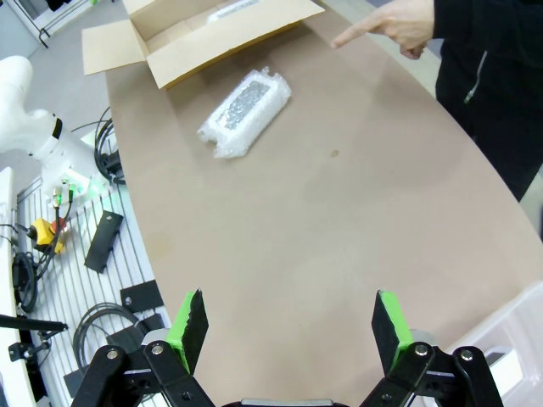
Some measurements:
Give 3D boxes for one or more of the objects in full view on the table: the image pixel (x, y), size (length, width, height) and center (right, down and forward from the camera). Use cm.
1. bubble-wrapped package: [239, 119], [17.2, 7.6, 5.6], [-4.1, -14.9, 51.3] cm

